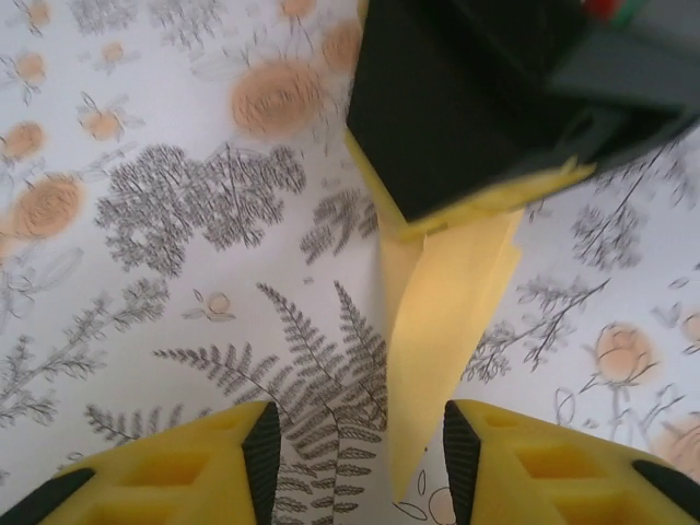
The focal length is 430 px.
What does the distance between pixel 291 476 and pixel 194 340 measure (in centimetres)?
5.7

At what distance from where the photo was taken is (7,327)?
0.523ft

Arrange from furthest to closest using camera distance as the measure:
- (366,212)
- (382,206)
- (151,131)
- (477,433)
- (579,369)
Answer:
(151,131), (366,212), (579,369), (382,206), (477,433)

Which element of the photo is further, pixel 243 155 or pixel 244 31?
pixel 244 31

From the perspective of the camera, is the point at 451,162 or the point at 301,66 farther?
the point at 301,66

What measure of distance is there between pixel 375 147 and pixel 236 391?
9.2cm

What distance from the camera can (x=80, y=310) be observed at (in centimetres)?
15.9

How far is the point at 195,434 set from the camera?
0.07 meters

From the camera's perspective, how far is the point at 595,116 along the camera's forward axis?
0.07m

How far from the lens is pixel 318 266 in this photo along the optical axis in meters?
0.15

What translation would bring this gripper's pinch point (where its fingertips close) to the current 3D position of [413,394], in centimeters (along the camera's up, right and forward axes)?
(-0.7, 1.7, 4.0)

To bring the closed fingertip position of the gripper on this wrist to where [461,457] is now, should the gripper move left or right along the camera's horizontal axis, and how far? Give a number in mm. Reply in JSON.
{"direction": "right", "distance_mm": 19}

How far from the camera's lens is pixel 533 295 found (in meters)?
0.14

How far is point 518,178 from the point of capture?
0.288 feet

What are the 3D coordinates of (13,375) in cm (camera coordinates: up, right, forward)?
(-4.1, -12.3, 15.3)

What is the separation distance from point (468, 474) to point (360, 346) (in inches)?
2.73

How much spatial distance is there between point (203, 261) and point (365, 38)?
3.87 inches

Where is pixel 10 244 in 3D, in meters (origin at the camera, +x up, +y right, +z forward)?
(0.008, -0.140, 0.172)

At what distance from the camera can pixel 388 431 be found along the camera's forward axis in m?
0.13

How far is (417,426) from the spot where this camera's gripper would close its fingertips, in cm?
4.5

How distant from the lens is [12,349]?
0.513 ft

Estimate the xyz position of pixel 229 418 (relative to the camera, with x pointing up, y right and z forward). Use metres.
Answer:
(-0.030, -0.024, 0.081)

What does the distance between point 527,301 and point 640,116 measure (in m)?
0.07

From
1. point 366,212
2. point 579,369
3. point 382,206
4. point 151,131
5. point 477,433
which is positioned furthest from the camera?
point 151,131

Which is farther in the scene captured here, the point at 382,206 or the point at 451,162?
the point at 382,206

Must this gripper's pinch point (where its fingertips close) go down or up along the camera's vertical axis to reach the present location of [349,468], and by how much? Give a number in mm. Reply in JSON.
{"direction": "down", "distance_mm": 29}

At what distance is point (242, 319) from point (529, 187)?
0.10 m
